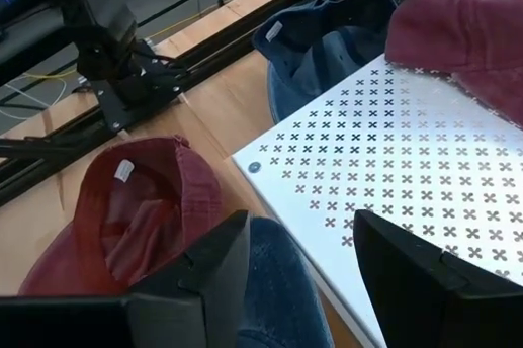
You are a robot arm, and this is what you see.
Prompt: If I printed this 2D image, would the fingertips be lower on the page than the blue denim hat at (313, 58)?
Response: yes

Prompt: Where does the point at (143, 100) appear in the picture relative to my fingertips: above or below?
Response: above

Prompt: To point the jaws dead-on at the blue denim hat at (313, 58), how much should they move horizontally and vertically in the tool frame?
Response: right by 4.3 cm; up by 3.6 cm

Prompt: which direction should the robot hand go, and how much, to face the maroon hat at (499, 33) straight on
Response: right by 11.8 cm; up by 6.2 cm

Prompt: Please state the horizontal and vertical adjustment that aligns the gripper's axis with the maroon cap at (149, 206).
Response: left by 16.1 cm; down by 12.5 cm

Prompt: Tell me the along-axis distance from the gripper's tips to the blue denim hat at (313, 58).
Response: 39.8 cm

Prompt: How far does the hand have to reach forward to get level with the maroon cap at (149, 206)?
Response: 24.9 cm

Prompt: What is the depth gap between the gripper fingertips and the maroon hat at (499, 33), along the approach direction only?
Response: 10.5 cm

